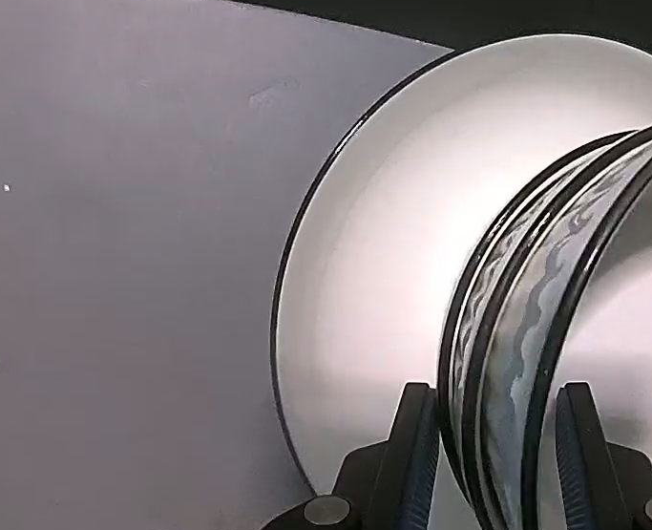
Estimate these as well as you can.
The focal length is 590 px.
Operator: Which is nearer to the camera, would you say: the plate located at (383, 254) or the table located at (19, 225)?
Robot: The plate
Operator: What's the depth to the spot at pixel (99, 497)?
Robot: 19.6 cm
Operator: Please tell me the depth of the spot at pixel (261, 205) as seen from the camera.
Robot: 19.6 cm
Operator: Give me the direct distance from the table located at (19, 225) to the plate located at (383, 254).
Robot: 13.2 cm
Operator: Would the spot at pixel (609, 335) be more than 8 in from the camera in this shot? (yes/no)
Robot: No
